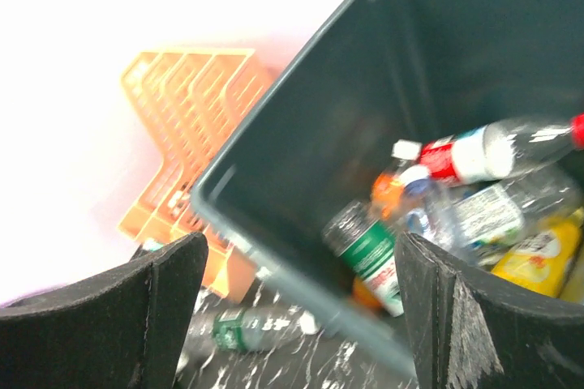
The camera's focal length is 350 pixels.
Prompt: If the camera had to face the bottle seen at [513, 146] squarely, which way would it rotate, right or left?
Response: Right.

Prompt: Laying a cloth over one half of the frame, left or right, which half leaves the part of the bin seen at [415, 69] covered?
Response: Right.

Prompt: Is the horizontal gap from the bottle seen at [513, 146] to the left edge bigger than half the image width?
Response: Yes.

